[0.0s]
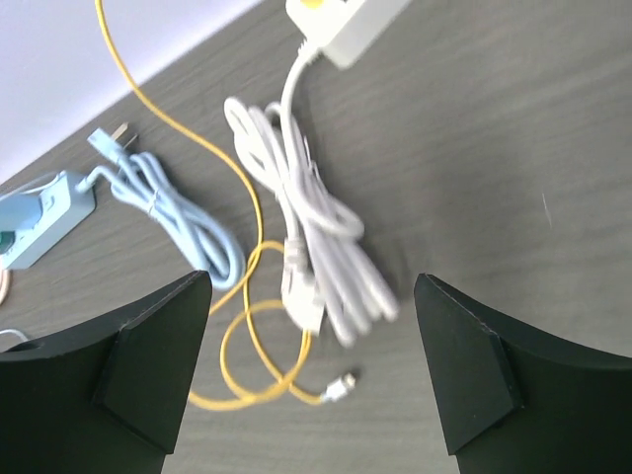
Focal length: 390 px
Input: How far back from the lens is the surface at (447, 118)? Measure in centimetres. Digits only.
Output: 21.4
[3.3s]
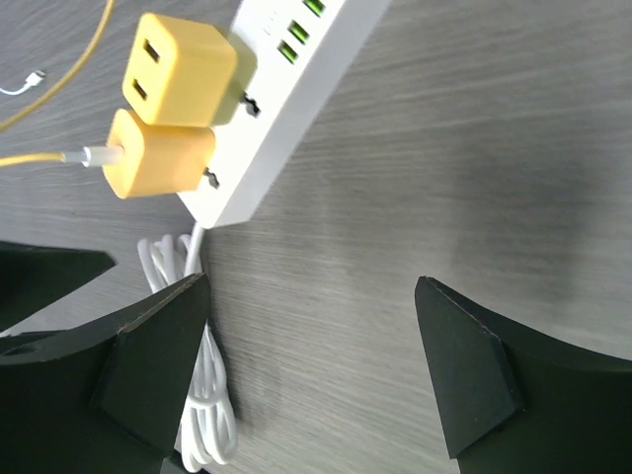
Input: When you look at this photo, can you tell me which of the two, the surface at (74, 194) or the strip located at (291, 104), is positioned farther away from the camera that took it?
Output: surface at (74, 194)
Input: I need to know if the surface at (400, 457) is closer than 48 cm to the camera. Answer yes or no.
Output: yes
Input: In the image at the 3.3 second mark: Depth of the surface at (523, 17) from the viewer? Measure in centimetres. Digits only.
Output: 14.0
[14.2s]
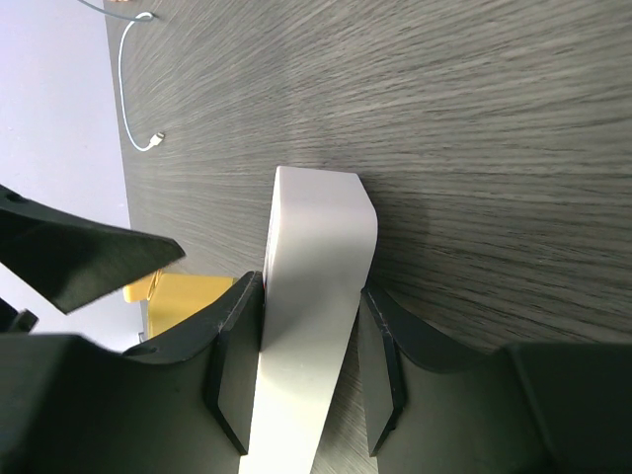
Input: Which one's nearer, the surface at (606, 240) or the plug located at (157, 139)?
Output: surface at (606, 240)
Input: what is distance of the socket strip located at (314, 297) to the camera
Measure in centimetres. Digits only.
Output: 12.4
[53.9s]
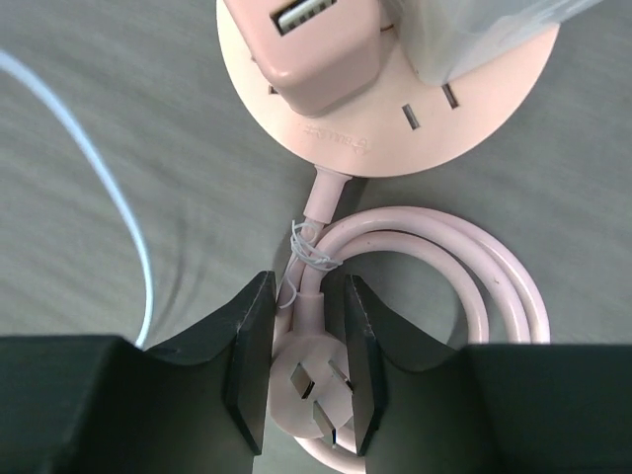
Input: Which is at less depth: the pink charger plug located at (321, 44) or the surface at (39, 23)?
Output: pink charger plug located at (321, 44)
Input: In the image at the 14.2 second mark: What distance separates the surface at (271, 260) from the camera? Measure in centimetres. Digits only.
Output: 11.9
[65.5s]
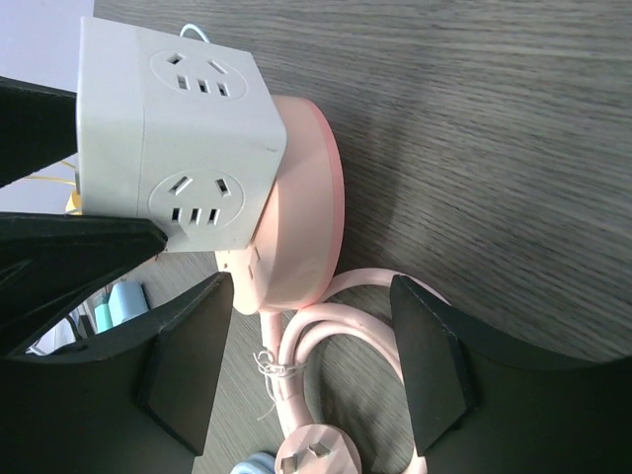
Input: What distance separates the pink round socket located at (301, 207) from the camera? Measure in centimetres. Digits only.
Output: 13.7
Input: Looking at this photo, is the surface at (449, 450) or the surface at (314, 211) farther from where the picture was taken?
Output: surface at (314, 211)
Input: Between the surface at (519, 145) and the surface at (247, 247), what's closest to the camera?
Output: surface at (519, 145)
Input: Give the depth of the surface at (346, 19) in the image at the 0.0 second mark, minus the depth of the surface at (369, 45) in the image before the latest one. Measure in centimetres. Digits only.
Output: 14.0
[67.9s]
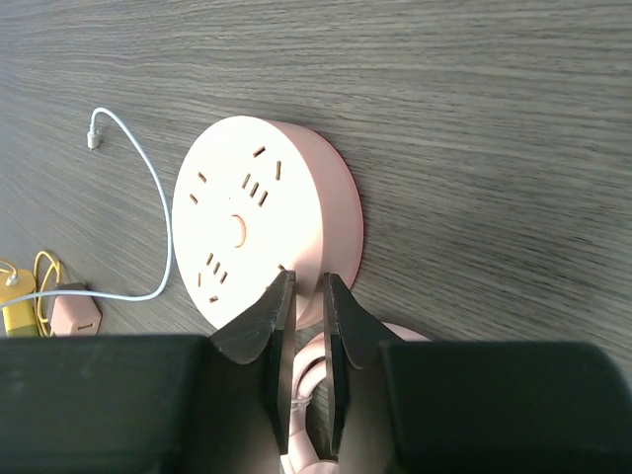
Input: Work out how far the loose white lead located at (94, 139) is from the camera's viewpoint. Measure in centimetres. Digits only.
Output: 30.5
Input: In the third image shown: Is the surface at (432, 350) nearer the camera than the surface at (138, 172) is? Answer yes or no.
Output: yes
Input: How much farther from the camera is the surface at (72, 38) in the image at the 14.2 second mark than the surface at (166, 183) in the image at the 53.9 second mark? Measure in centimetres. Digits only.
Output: 51.1
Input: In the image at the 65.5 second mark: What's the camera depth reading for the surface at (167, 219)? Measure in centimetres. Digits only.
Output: 12.9
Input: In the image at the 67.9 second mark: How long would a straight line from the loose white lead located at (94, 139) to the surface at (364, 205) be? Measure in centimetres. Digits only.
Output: 25.2
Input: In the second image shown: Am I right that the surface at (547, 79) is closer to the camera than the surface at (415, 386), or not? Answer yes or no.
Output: yes
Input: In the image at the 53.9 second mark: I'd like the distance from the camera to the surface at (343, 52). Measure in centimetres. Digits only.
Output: 7.4
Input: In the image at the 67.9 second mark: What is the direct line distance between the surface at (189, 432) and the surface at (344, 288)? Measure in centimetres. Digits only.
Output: 8.8
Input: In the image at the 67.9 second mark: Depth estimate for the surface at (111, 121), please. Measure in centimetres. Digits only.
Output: 29.9
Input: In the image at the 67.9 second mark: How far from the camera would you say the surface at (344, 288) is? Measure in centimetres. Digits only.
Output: 12.2
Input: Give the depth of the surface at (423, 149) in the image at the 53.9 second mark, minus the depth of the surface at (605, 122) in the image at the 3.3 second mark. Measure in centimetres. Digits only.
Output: -2.1
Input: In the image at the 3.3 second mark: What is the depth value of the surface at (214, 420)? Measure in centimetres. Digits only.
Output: 27.4
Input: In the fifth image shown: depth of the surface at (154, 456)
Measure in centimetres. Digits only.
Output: 8.3
